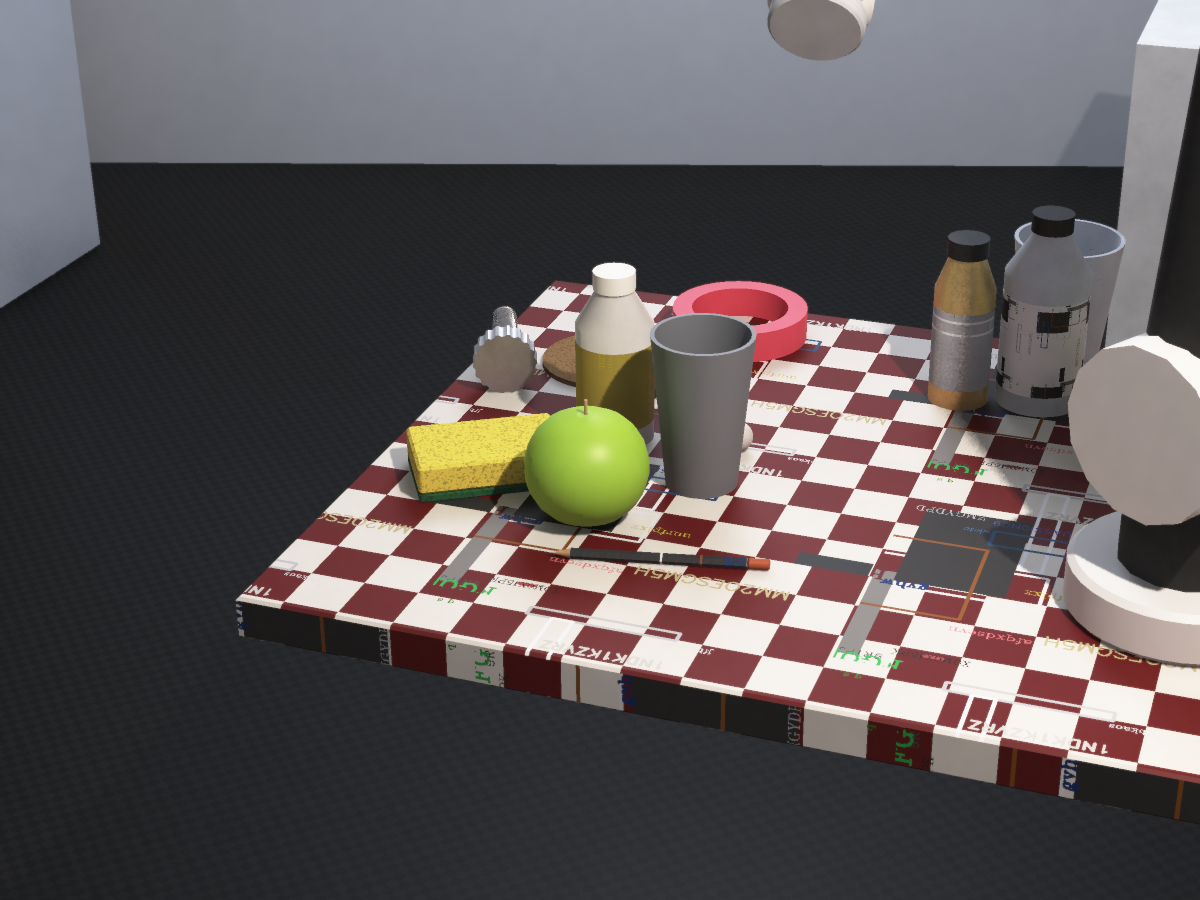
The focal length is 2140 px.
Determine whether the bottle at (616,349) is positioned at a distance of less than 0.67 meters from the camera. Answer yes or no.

No.

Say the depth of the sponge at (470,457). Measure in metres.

1.45 meters from the camera.

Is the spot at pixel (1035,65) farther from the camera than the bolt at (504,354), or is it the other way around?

The more distant is the spot at pixel (1035,65).

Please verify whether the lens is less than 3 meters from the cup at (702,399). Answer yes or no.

Yes.

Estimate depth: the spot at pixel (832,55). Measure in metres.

It's about 1.39 meters away.

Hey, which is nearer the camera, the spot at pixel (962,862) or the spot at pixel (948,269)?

It looks like the spot at pixel (948,269) is nearer.

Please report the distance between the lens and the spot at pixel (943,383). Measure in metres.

Roughly 1.56 meters from the viewpoint.

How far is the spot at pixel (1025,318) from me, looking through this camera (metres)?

It's about 1.53 meters away.

